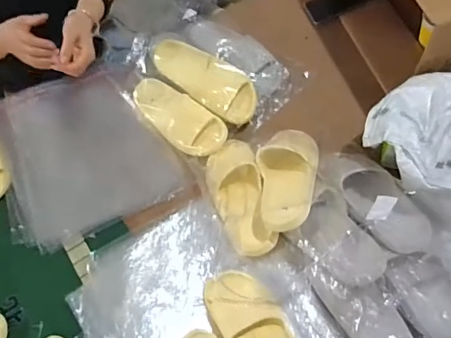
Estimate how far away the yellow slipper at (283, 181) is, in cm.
79.2
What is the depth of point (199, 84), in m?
0.860
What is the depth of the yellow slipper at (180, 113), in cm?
90.0
